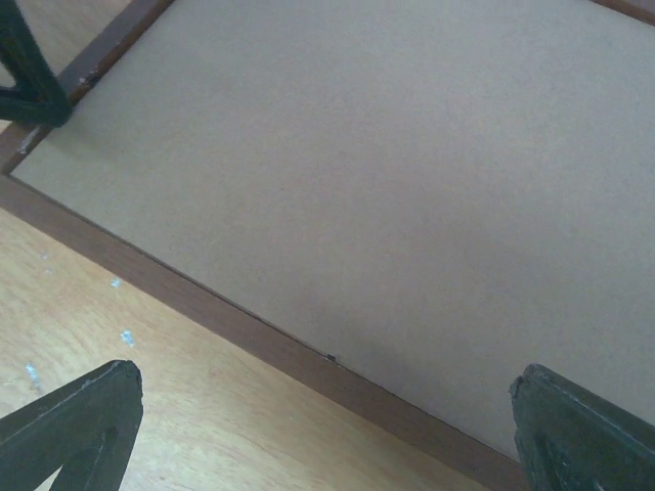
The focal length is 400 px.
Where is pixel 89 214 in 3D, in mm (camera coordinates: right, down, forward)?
(-125, -15, 212)

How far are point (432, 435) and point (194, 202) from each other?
0.167 meters

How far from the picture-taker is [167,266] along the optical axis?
0.206 meters

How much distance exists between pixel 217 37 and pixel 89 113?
9.2 cm

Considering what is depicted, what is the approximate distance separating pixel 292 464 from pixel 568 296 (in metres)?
0.165

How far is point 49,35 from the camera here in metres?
0.258

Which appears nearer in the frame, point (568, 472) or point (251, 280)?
point (568, 472)

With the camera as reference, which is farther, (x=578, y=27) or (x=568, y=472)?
(x=578, y=27)

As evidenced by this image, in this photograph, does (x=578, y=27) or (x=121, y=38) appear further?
(x=578, y=27)

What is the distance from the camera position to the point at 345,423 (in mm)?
190

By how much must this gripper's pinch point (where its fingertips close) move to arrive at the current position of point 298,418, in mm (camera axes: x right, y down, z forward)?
(-13, 49, 94)

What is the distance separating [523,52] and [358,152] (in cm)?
14.3

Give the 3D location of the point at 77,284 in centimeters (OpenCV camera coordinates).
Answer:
(-12.5, 2.1, 20.1)

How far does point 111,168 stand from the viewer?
0.222m

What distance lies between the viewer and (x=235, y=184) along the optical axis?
223 mm

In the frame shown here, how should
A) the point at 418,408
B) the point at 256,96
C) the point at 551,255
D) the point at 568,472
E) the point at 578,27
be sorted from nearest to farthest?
1. the point at 568,472
2. the point at 418,408
3. the point at 551,255
4. the point at 256,96
5. the point at 578,27

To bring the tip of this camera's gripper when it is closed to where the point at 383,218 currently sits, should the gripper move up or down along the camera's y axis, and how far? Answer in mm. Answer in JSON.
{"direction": "up", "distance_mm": 47}

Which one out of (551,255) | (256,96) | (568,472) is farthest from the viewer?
(256,96)

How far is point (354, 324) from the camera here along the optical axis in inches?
7.93

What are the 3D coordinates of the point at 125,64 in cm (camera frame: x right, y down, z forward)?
(-12.3, -11.0, 24.7)

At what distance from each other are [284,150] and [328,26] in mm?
101

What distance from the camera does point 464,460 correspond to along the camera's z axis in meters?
0.182

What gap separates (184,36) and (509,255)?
0.785ft

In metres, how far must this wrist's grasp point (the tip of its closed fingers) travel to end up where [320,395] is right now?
0.106

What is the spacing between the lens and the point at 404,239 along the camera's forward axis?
0.715 ft

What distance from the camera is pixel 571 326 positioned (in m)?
0.207

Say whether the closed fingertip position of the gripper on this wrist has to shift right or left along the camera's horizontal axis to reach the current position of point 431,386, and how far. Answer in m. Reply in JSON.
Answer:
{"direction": "right", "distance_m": 0.051}
